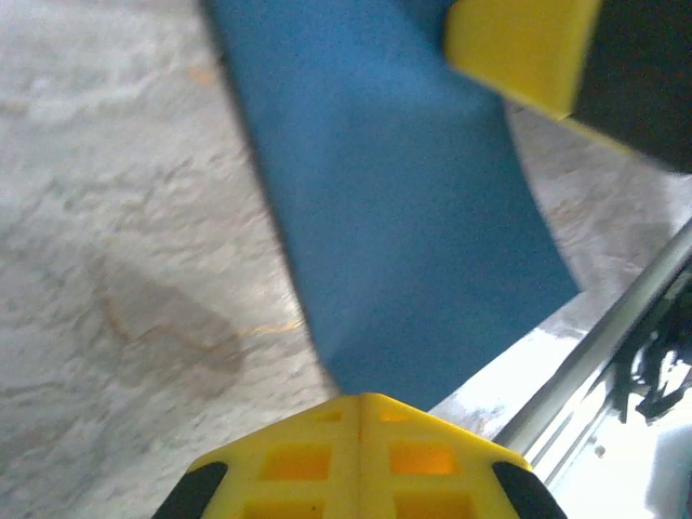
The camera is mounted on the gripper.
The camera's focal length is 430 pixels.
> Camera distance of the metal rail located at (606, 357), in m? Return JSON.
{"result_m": 0.275}
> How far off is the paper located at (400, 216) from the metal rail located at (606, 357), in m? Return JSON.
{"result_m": 0.229}
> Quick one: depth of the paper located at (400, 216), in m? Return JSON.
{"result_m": 0.122}
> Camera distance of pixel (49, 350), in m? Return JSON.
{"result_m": 0.074}
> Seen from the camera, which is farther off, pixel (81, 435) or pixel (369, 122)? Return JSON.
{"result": "pixel (369, 122)"}
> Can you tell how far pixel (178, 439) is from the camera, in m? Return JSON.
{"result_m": 0.093}
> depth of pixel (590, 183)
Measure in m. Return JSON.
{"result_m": 0.200}
